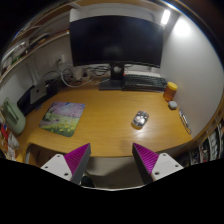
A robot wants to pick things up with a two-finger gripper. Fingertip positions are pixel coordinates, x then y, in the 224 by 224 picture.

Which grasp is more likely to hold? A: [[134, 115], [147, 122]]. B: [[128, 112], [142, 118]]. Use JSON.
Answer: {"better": "A", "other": "finger_hits_object"}

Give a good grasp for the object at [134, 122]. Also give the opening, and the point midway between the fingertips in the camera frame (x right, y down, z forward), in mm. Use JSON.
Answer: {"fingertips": [[133, 115], [147, 124]], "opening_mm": 79, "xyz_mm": [136, 39, 406]}

